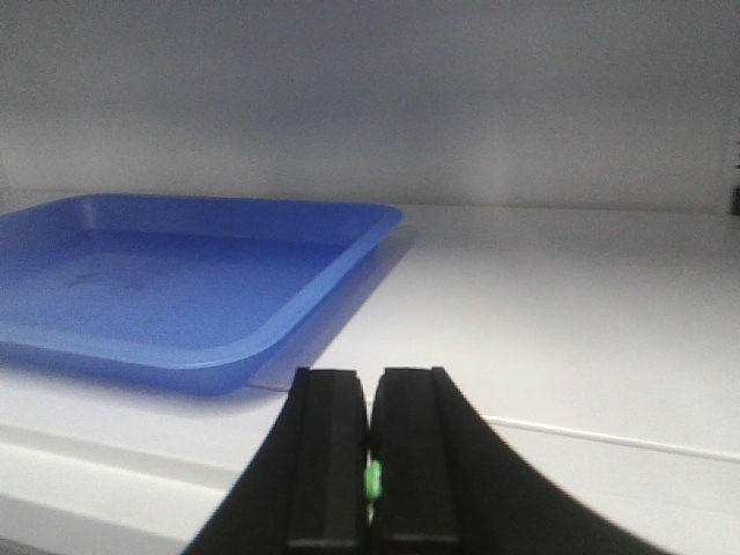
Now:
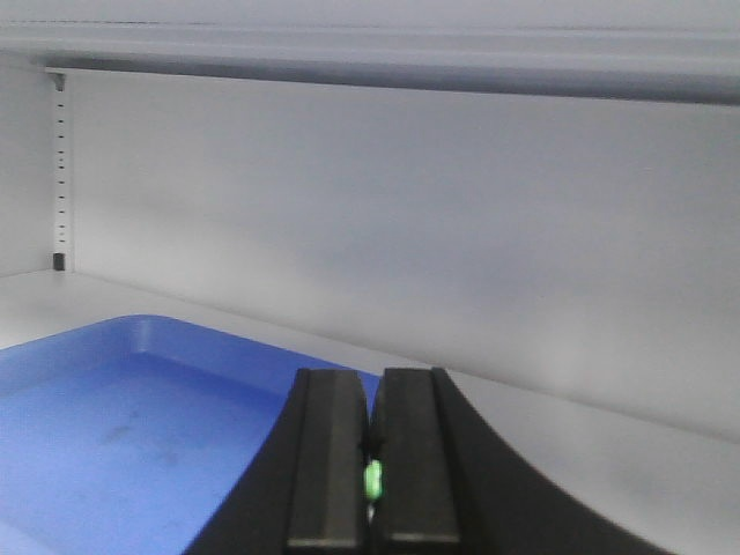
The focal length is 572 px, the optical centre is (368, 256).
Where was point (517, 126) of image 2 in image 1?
out of view
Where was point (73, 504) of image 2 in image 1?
[52, 324]
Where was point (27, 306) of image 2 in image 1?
out of view
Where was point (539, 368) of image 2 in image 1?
[474, 183]
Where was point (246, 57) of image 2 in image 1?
out of view
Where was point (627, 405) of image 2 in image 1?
[555, 199]
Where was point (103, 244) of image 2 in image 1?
[32, 154]
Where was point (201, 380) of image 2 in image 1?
[156, 238]
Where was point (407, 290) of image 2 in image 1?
[342, 136]
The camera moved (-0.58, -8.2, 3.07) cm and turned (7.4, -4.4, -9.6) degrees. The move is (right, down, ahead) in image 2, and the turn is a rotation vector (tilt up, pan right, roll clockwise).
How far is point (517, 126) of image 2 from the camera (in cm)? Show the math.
Same point in image 1: out of view, so can't triangulate
Estimated depth ~ 52.3 cm
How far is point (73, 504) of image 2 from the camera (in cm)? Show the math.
Same point in image 1: (52, 324)
Lens distortion: small
With the camera's turn undone = (52, 324) rotated by (-7.4, 4.4, 9.6) degrees = (89, 346)
Shift in y = 346 - 504 = -158 px
Pixels from centre = 346 - 256 = 90 px
Depth = (focal length * move down - pixels from centre * move ahead) / shift = (572 * (-8.2) - 90 * 3.07) / (-158) = (-4690.4 - 276.3) / (-158) = -4966.7 / (-158) = 31.4 cm
